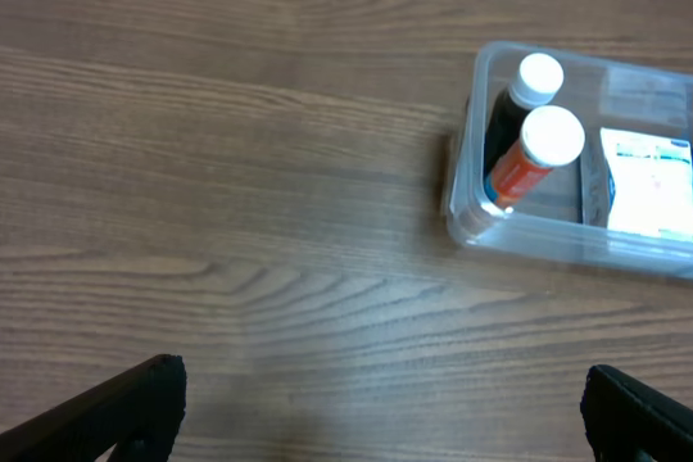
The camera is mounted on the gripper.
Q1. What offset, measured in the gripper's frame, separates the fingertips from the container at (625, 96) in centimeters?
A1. right: 18.5 centimetres, then up: 2.6 centimetres, then forward: 25.9 centimetres

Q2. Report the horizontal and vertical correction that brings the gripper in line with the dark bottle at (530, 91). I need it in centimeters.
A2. right: 9.2 centimetres, then up: 3.7 centimetres

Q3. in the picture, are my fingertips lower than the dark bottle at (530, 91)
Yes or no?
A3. yes

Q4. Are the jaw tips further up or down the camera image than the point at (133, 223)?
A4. down

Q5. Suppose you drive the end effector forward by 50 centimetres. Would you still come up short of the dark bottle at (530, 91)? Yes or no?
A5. no

